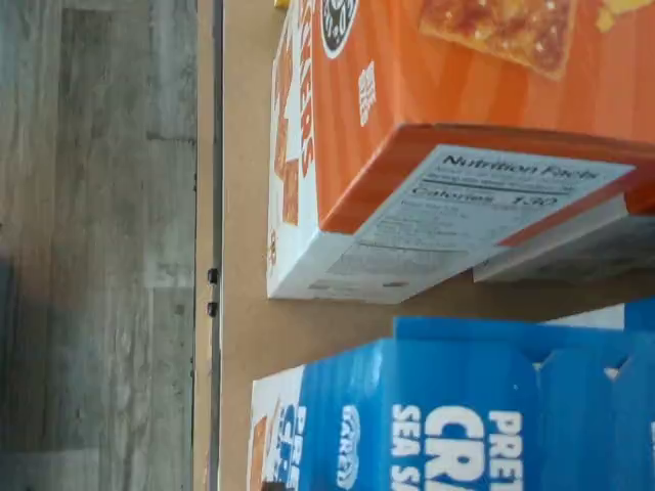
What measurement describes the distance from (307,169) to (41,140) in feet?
3.141

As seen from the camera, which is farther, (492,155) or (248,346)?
(248,346)

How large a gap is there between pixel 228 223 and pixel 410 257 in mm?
136

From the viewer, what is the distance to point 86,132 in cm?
105.5

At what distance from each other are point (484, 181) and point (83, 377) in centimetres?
93.6

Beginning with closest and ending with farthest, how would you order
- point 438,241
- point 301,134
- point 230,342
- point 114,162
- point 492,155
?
point 492,155 < point 438,241 < point 301,134 < point 230,342 < point 114,162

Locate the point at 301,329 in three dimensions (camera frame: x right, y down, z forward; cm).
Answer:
(-1.8, 3.8, 32.3)

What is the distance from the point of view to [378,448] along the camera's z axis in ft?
0.351

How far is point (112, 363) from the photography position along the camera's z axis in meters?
0.975

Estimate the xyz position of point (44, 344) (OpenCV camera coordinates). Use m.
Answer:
(-0.450, 0.135, 0.959)

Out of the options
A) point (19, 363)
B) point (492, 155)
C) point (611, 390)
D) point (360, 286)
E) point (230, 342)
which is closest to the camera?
point (611, 390)

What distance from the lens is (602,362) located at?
116 mm

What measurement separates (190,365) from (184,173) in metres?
0.332

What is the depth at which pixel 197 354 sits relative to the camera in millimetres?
958

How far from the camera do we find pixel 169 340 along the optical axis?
1.005 metres

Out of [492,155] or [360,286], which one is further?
[360,286]

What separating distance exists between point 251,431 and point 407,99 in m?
0.210

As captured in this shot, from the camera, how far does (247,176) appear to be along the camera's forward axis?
0.340 meters

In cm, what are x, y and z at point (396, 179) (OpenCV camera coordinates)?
(1.5, -1.9, 15.5)

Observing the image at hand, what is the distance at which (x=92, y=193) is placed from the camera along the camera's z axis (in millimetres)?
1032

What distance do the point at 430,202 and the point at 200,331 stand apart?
839 millimetres

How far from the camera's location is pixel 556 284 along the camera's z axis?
1.183 ft

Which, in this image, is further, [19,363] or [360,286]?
[19,363]
